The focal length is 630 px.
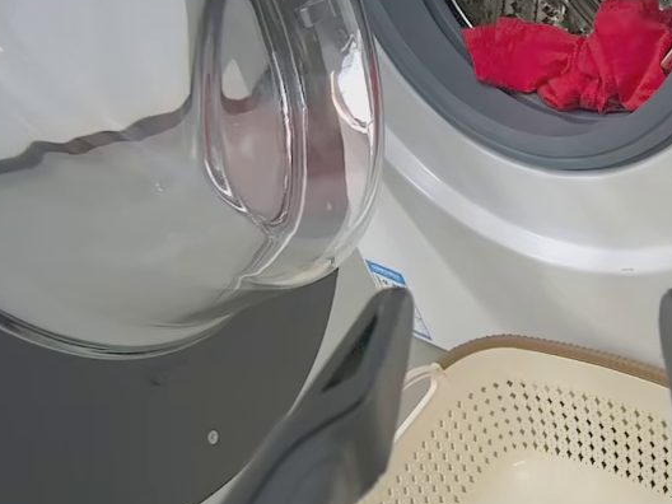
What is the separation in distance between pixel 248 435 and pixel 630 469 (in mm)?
358

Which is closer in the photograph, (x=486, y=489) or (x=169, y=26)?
(x=169, y=26)

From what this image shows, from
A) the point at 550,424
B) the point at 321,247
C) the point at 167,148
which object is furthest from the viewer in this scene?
the point at 550,424

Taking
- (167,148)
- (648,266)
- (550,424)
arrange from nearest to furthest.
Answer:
1. (167,148)
2. (648,266)
3. (550,424)

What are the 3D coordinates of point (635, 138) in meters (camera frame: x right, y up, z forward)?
(0.194, 0.076, 0.382)

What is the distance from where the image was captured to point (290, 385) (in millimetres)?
439

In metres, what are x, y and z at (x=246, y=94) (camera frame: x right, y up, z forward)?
(-0.042, 0.077, 0.332)

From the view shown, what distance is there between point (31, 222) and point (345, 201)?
6.01 inches

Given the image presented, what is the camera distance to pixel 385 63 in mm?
558

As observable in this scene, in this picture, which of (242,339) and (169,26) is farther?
(242,339)

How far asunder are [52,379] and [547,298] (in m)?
0.379

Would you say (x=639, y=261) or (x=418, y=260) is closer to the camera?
(x=639, y=261)

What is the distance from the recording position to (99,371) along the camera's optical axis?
1.054ft

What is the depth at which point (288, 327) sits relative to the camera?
431mm

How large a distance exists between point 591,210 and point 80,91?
341 millimetres

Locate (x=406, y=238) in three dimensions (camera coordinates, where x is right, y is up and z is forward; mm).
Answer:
(73, 13, 674)

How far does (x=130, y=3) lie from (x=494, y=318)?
453 mm

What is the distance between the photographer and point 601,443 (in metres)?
0.554

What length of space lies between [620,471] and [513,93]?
1.215ft

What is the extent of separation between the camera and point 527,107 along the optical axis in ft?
1.690

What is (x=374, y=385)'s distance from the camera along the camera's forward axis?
3.52 inches

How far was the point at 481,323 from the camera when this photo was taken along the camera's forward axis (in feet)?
2.168

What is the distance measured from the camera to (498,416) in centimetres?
61.4
